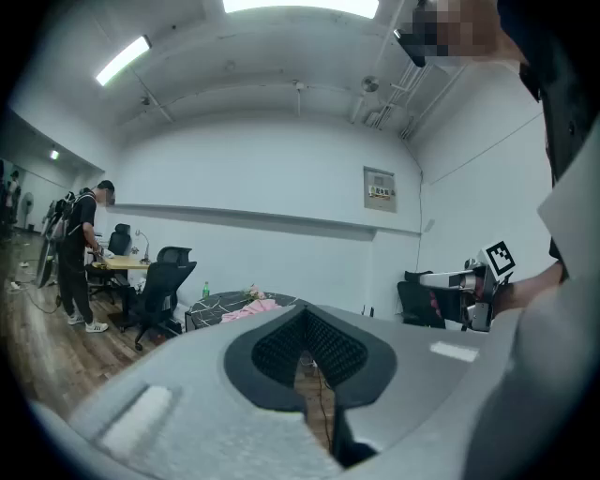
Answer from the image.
The camera sees the spot at column 297, row 253 at a depth of 5.0ft.
The distance from the camera to the spot at column 372, row 225 is 4.8ft.
Between the spot at column 298, row 283 and the spot at column 221, row 326, the one closer to the camera is the spot at column 221, row 326.
